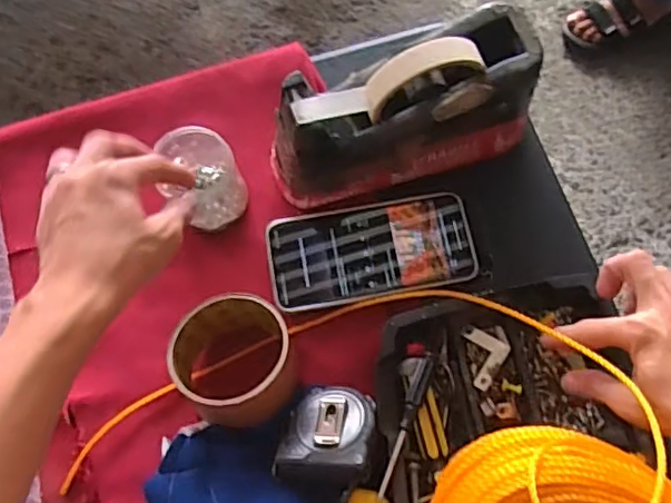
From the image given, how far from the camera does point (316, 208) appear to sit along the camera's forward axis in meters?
0.528

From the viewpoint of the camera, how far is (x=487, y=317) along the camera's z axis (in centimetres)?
47.0

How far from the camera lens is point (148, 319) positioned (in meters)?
0.517

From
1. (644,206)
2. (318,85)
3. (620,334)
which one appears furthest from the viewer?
(644,206)

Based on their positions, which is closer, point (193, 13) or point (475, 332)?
point (475, 332)

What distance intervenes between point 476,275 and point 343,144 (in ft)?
0.476

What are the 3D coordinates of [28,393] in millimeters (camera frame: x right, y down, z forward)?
(-143, 66, 307)

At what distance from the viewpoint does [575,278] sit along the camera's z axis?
1.508 ft

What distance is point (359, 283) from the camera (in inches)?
19.64

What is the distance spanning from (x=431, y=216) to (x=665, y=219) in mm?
1009

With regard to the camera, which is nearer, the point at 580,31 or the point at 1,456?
the point at 1,456

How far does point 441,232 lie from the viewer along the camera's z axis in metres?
0.508

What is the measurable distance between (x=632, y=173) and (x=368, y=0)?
0.735 metres

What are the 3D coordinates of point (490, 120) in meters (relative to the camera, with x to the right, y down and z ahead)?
(0.114, -0.097, 0.467)

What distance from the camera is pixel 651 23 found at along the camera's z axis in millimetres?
1385

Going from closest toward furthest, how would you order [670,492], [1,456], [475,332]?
[1,456]
[670,492]
[475,332]

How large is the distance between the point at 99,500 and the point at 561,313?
1.193ft

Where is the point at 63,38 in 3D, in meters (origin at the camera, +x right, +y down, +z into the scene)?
(-0.629, -0.495, 1.522)

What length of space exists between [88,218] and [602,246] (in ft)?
3.807

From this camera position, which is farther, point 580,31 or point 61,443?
point 580,31

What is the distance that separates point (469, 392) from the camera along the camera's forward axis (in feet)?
1.478

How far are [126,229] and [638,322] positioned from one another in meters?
0.310

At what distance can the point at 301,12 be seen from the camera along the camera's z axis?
5.002ft
